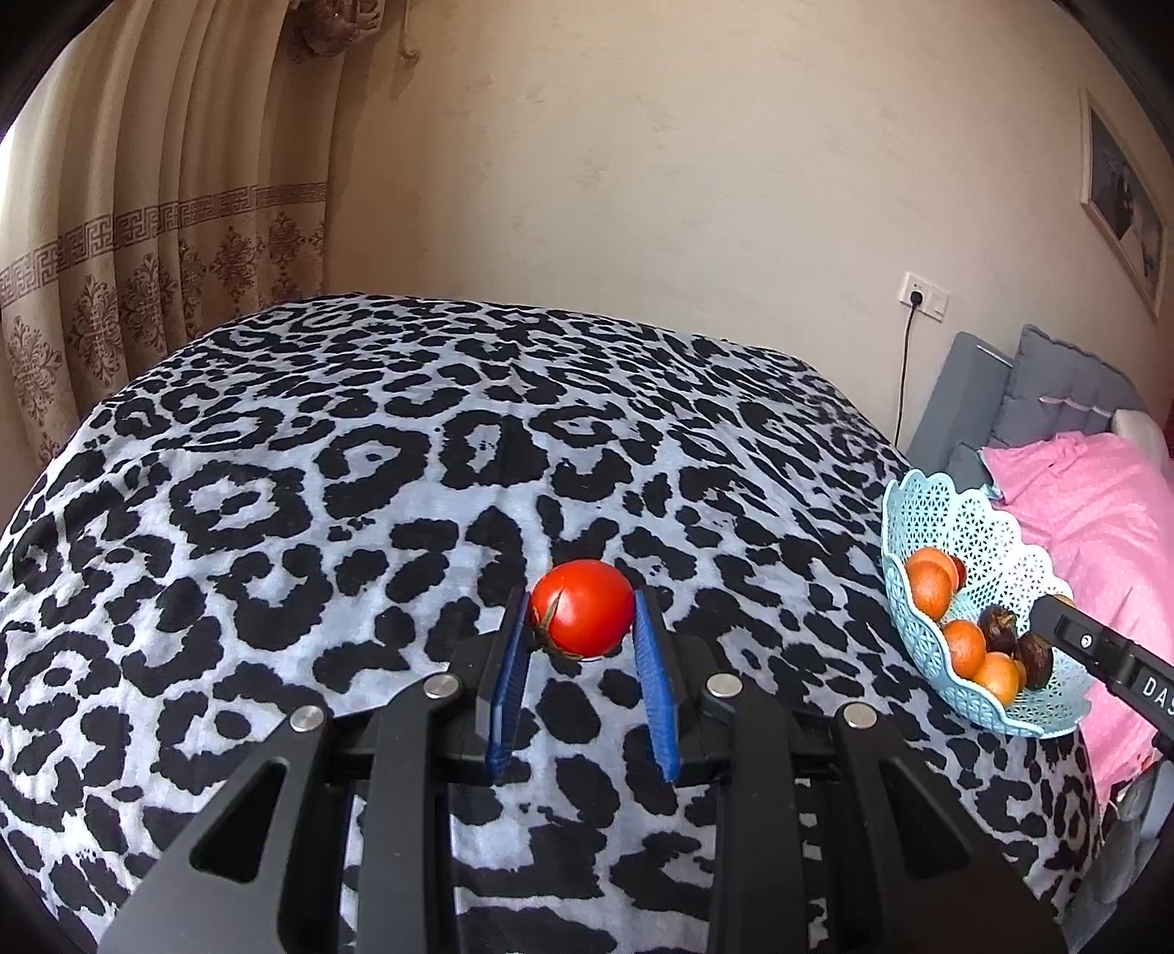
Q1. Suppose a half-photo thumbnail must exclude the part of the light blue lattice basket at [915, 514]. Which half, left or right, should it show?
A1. Left

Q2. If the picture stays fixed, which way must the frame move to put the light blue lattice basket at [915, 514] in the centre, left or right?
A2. Right

